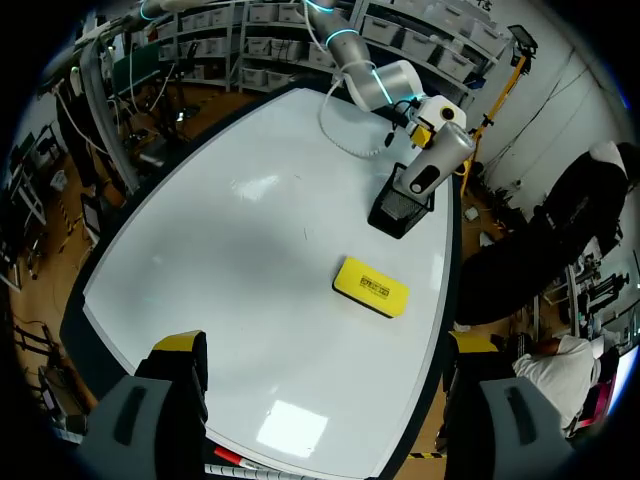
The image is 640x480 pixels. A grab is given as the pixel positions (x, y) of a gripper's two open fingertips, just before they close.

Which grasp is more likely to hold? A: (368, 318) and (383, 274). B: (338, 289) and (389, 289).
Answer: A

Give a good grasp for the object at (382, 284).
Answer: [[362, 318], [367, 263]]

